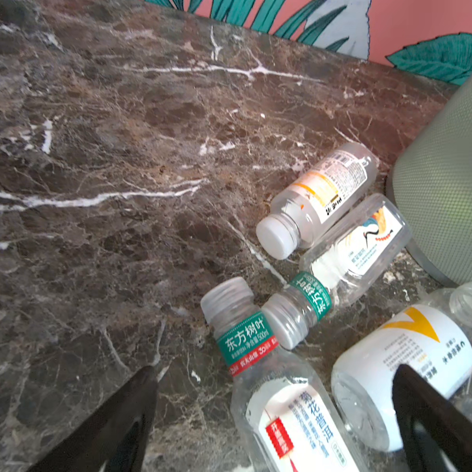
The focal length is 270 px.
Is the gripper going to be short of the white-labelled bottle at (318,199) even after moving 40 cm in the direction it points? no
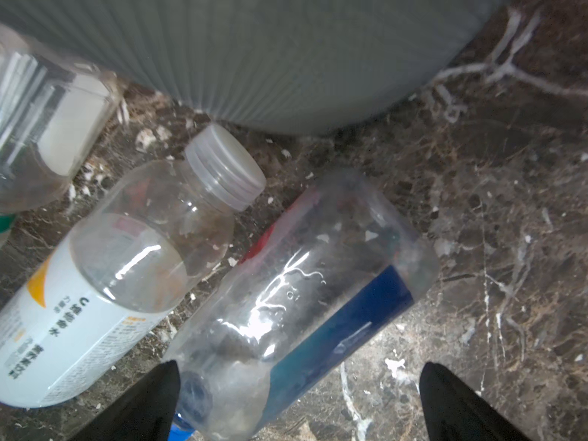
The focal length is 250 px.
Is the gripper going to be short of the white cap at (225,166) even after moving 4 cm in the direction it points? yes
